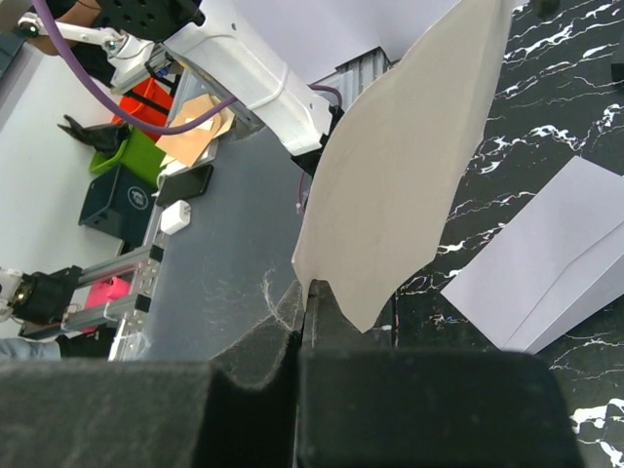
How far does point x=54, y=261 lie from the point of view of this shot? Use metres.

2.174

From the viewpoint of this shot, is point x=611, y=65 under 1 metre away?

yes

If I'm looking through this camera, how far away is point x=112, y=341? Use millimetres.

861

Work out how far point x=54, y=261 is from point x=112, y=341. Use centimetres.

159.3

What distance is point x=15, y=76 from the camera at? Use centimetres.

219.4

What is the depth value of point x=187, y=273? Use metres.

0.800

